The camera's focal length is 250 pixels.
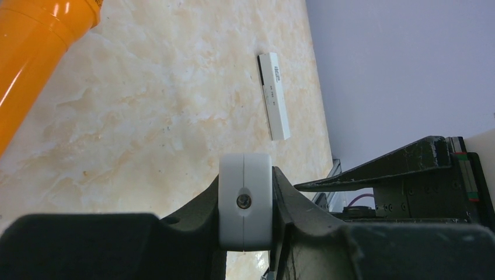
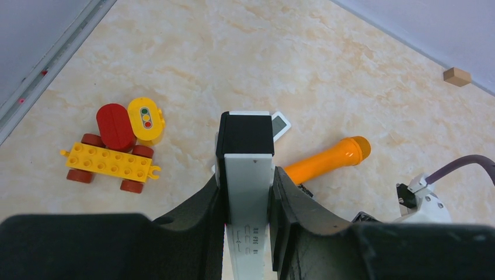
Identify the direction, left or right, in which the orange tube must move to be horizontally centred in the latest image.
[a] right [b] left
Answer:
[b] left
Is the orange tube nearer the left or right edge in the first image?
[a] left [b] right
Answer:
[a] left
